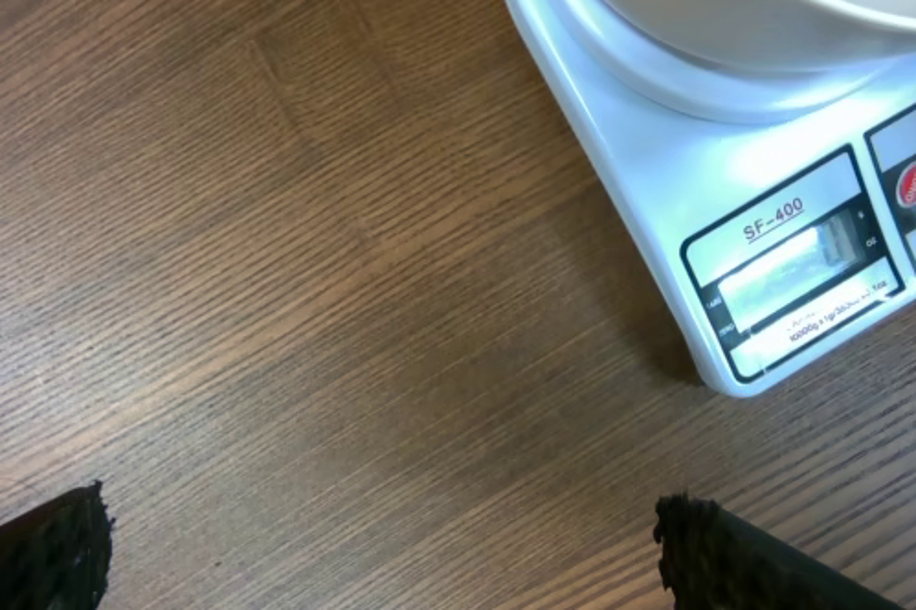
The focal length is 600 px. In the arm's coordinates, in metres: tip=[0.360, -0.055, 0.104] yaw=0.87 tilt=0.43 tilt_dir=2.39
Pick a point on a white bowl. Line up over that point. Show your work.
White bowl: pixel (759, 26)
Going straight down, the gripper lands at: (389, 402)
Gap right in the image ≈ 0.075 m
Gap up in the image ≈ 0.093 m
Image right, in the arm's axes = (cos(yaw), sin(yaw)) = (cos(0.87), sin(0.87)) = (0.645, 0.764)
Image up, in the arm's axes = (-sin(yaw), cos(yaw)) = (-0.764, 0.645)
Move = gap right * image right + gap up * image up = 0.075 * (0.645, 0.764) + 0.093 * (-0.764, 0.645) = (-0.023, 0.117) m
Target = tip + move = (0.360, -0.055) + (-0.023, 0.117) = (0.337, 0.062) m
Distance to move = sqrt((-0.023)^2 + 0.117^2) = 0.119 m
Lined up before the move (within 0.02 m)? 0.119 >= 0.02, so no
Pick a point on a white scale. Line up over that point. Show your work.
White scale: pixel (804, 219)
Going straight down, the gripper lands at: (389, 402)
Gap right in the image ≈ 0.136 m
Gap up in the image ≈ 0.064 m
Image right, in the arm's axes = (cos(yaw), sin(yaw)) = (cos(0.87), sin(0.87)) = (0.645, 0.764)
Image up, in the arm's axes = (-sin(yaw), cos(yaw)) = (-0.764, 0.645)
Move = gap right * image right + gap up * image up = 0.136 * (0.645, 0.764) + 0.064 * (-0.764, 0.645) = (0.039, 0.145) m
Target = tip + move = (0.360, -0.055) + (0.039, 0.145) = (0.399, 0.090) m
Distance to move = sqrt(0.039^2 + 0.145^2) = 0.150 m
Lined up before the move (within 0.02 m)? 0.150 >= 0.02, so no
